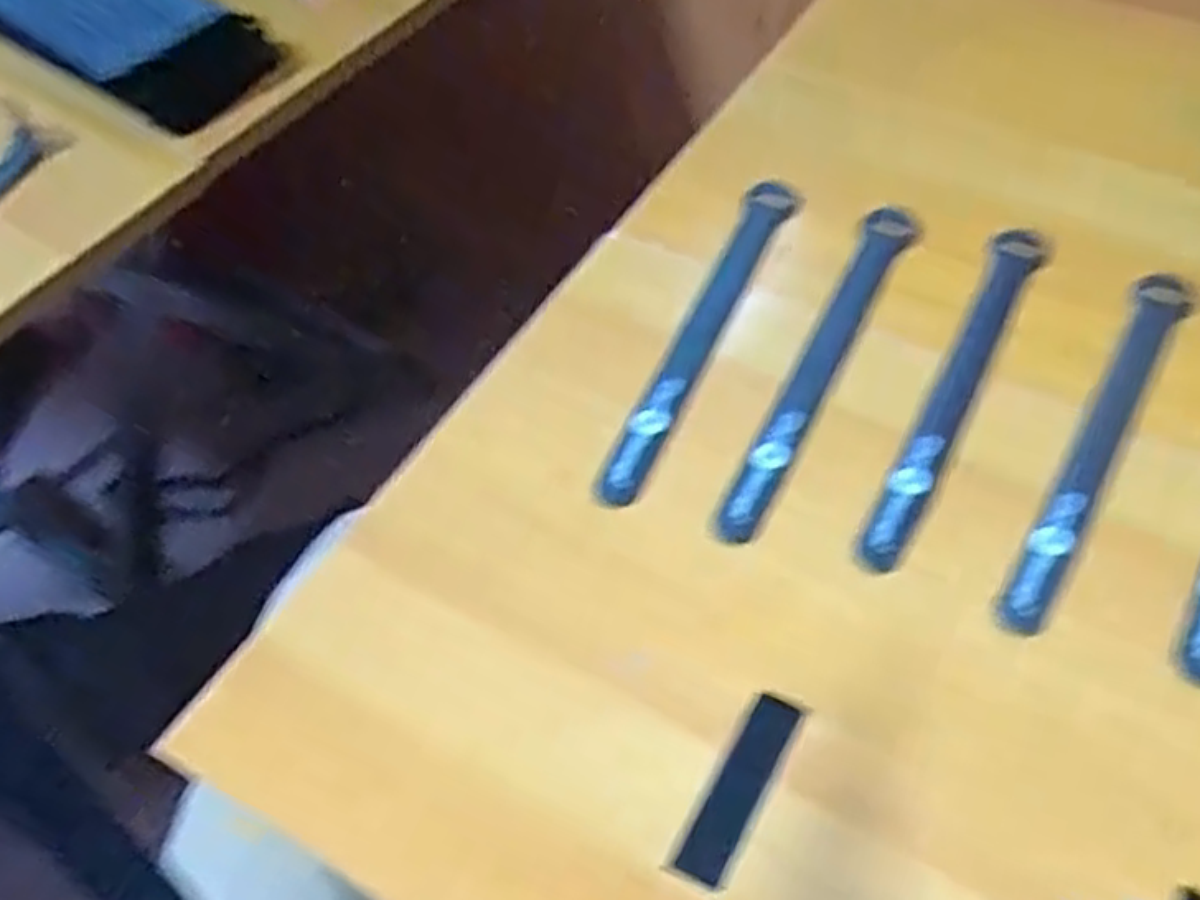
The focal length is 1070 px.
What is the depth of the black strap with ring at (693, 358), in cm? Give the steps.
Edge pixels: (780, 183), (602, 505)
Real span ≈ 16.6 cm
Span in pixels = √((780 − 602)² + (505 − 183)²) = 368 px
Distance from the camera = focal length × real span ÷ span in pixels = 1070 × 16.6 ÷ 368 = 48.3 cm
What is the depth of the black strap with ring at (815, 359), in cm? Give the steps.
Edge pixels: (900, 209), (720, 541)
Real span ≈ 16.6 cm
Span in pixels = √((900 − 720)² + (541 − 209)²) = 378 px
Distance from the camera = focal length × real span ÷ span in pixels = 1070 × 16.6 ÷ 378 = 47.0 cm
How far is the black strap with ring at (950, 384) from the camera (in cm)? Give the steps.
Edge pixels: (1028, 229), (866, 569)
Real span ≈ 16.1 cm
Span in pixels = √((1028 − 866)² + (569 − 229)²) = 377 px
Distance from the camera = focal length × real span ÷ span in pixels = 1070 × 16.1 ÷ 377 = 45.7 cm
